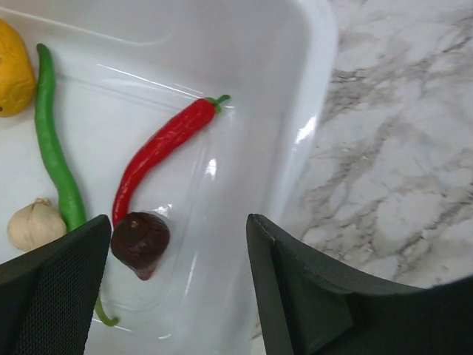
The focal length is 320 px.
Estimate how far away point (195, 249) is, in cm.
30.4
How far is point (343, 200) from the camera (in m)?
0.31
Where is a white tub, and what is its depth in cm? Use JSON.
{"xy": [150, 55], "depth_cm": 28.8}
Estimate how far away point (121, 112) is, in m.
0.31
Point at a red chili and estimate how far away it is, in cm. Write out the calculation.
Location: (196, 116)
Opposite edges: (114, 202), (210, 98)
Apparent span = sqrt((210 - 114)**2 + (202 - 98)**2) = 142 px
Physical span ~ 12.9 cm
Depth = focal length * physical span / apparent span = 320 * 12.9 / 142 = 29.1 cm
